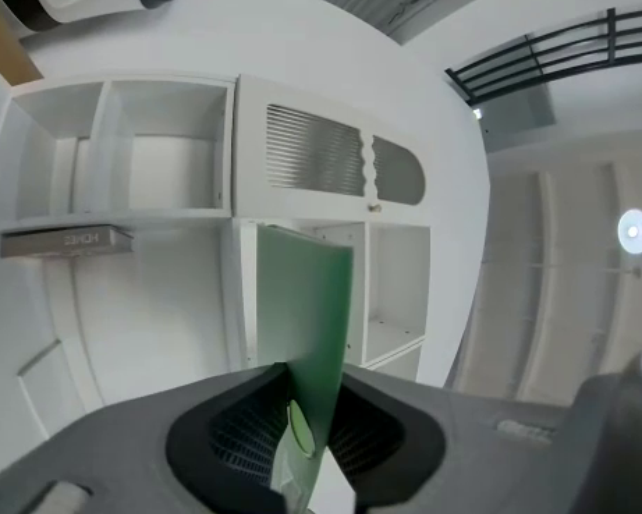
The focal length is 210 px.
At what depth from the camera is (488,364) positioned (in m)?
4.029

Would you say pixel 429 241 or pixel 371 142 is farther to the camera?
pixel 429 241

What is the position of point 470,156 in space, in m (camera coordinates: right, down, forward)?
(1.341, -0.898, 1.587)

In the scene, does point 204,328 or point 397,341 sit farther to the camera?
point 397,341

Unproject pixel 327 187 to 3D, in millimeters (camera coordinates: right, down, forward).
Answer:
(16, -155, 455)

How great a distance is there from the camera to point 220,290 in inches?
22.38

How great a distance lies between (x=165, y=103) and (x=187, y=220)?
28.4 cm

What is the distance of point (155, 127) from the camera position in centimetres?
40.9

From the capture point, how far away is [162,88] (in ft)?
0.935

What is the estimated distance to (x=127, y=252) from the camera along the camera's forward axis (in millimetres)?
422

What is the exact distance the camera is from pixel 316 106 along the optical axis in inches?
16.90

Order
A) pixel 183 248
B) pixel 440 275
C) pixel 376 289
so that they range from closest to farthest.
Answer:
1. pixel 183 248
2. pixel 376 289
3. pixel 440 275

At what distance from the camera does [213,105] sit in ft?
1.252

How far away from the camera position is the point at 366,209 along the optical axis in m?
0.512

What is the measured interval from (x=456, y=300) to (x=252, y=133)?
5.400 ft

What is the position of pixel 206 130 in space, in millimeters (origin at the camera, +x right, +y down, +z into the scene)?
(-308, -353, 481)

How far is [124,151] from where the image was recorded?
1.244 ft

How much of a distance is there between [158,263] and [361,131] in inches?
25.31

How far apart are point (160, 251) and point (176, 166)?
0.245m

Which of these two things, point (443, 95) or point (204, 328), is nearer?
point (204, 328)

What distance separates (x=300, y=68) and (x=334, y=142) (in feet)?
1.709

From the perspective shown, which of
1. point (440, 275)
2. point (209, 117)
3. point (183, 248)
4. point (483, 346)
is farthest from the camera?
point (483, 346)

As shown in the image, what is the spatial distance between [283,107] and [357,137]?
20.3 cm
